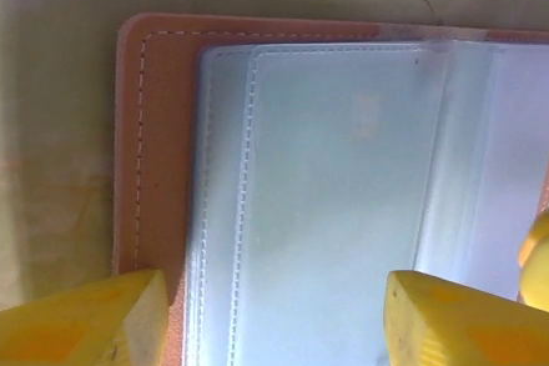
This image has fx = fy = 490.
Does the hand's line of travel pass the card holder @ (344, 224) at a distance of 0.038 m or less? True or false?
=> True.
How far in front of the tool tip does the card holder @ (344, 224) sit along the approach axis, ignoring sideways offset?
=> 0.014 m.
